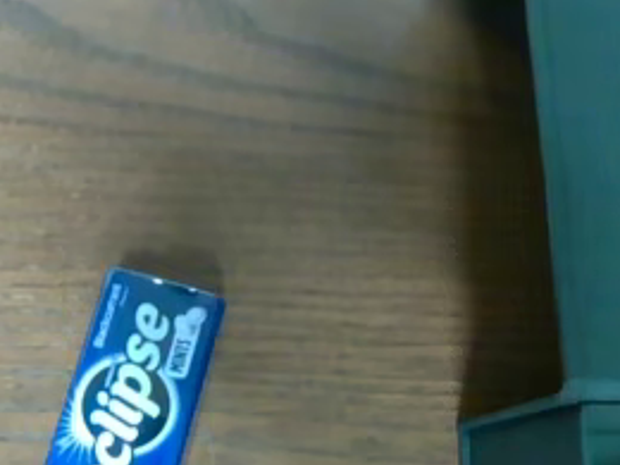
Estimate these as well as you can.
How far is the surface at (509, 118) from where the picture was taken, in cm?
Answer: Approx. 30.7 cm.
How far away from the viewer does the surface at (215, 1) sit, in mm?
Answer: Approx. 305 mm.
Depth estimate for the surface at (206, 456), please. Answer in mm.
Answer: Approx. 250 mm.
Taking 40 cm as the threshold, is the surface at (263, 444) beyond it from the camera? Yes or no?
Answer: No.
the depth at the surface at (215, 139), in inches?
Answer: Approx. 11.3 in.
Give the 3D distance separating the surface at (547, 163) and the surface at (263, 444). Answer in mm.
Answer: Approx. 127 mm.
